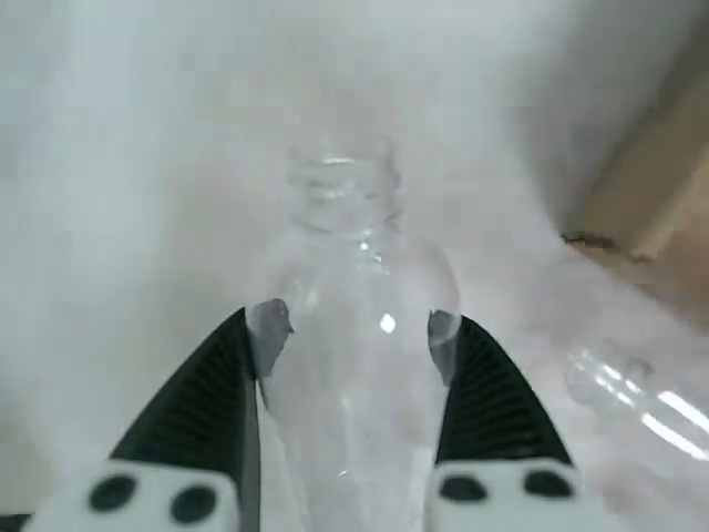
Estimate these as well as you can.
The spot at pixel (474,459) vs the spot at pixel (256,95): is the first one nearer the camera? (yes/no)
yes
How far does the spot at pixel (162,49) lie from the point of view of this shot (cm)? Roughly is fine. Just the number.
16
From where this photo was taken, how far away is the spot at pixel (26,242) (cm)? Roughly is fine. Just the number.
17
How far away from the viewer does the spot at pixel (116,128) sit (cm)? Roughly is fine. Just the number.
17
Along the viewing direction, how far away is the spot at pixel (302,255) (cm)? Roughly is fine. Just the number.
16
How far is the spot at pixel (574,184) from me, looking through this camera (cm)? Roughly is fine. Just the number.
15
